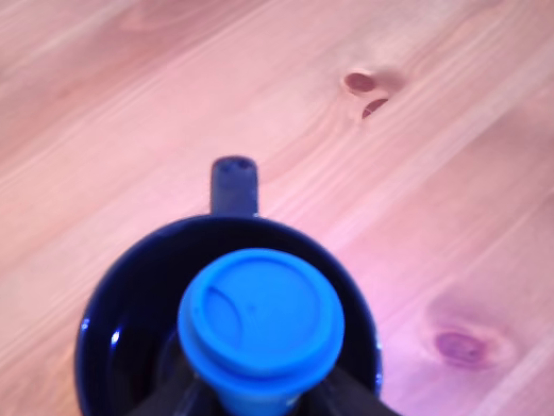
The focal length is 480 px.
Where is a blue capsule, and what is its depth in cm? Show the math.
Location: (261, 325)
Endpoints: (203, 379), (319, 271)
Size in pixels = √((319 - 203)² + (379 - 271)²) = 158 px
Actual size ≈ 3.4 cm
Distance from the camera = focal length × actual size / size in pixels = 480 × 3.4 / 158 = 10.3 cm
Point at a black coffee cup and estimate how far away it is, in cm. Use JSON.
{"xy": [107, 350], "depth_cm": 14.1}
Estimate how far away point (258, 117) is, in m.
0.260
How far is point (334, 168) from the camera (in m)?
0.252
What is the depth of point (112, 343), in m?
0.142
